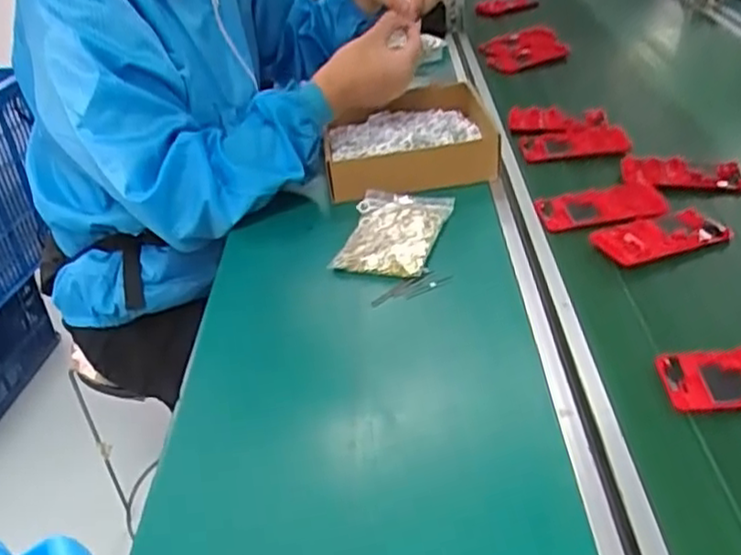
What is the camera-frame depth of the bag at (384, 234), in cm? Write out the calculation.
Edges: (330, 268), (454, 198)
Physical size parallel to the image plane ≈ 15.1 cm
Size in the image = sqrt((454 - 330)^2 + (268 - 198)^2) = 142 px
Focal length ≈ 690 px
Distance = focal length * physical size / size in the image = 690 * 15.1 / 142 = 73.4 cm
